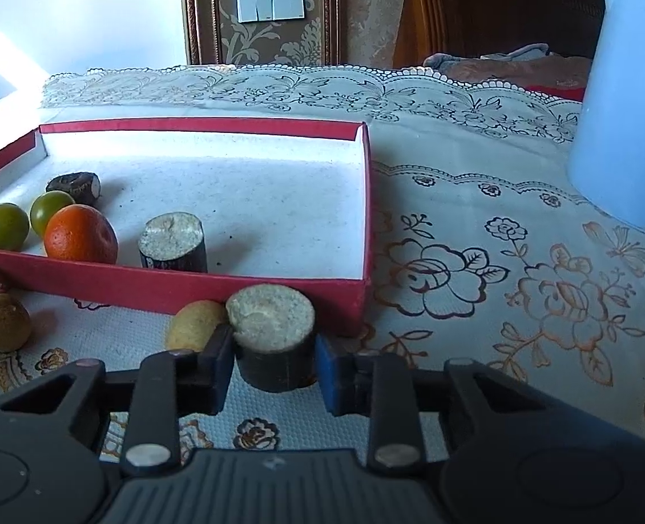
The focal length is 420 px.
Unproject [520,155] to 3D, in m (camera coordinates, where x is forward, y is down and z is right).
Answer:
(0.371, -0.098, 0.194)

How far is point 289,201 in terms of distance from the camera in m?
0.285

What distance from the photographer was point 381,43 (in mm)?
1143

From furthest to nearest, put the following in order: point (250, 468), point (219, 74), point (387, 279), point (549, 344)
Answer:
point (219, 74)
point (387, 279)
point (549, 344)
point (250, 468)

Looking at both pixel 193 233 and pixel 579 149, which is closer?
pixel 193 233

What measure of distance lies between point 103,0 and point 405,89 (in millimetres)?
697

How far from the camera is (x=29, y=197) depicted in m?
0.287

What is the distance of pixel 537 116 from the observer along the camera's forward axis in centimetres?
49.0

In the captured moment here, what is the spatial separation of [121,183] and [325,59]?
0.879 meters

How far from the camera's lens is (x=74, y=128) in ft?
1.093

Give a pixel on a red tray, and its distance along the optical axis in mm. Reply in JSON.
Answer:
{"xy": [172, 288], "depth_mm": 180}

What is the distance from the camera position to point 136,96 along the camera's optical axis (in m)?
0.516

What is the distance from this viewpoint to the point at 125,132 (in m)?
0.335

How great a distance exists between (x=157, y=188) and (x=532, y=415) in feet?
0.961

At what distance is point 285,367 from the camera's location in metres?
0.134

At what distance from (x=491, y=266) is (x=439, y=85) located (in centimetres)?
40.7

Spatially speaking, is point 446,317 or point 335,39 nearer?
point 446,317

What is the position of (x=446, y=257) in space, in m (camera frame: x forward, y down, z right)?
(0.242, -0.002, 0.072)

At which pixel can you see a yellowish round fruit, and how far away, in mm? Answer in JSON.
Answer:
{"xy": [197, 325], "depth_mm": 151}
